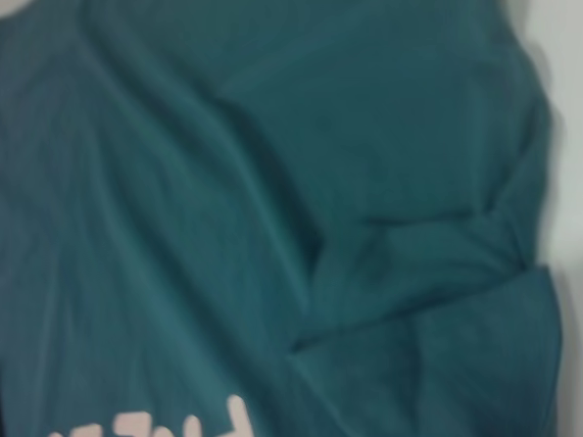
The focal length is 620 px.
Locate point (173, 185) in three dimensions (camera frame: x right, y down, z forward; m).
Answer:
(-0.076, -0.021, 0.398)

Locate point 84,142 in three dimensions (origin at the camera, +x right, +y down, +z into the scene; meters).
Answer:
(-0.161, -0.059, 0.490)

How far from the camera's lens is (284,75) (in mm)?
368

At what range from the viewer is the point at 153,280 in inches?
14.87

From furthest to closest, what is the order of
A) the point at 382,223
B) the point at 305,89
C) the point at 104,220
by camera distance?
the point at 104,220 → the point at 305,89 → the point at 382,223

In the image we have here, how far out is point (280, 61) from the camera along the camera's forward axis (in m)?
0.38

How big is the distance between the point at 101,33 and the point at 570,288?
444mm

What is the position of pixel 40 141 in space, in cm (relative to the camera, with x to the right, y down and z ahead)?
(-21.4, -6.6, 53.7)

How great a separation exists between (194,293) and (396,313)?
0.13 m

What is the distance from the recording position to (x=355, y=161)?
310 mm

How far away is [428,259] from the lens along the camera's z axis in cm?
26.0

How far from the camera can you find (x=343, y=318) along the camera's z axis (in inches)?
10.76

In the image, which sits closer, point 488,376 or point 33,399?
point 488,376

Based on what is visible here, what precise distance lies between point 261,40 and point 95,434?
0.26 metres

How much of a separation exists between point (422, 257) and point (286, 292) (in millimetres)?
76

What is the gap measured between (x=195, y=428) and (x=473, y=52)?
22.8 centimetres

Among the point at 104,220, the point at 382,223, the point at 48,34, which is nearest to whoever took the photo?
the point at 382,223

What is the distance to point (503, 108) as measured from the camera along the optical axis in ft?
0.87

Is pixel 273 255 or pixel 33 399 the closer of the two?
pixel 273 255

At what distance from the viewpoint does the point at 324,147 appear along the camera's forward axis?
327 mm

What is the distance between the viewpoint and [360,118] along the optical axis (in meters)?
0.32

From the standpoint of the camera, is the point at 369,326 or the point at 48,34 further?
the point at 48,34

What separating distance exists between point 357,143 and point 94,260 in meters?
0.21
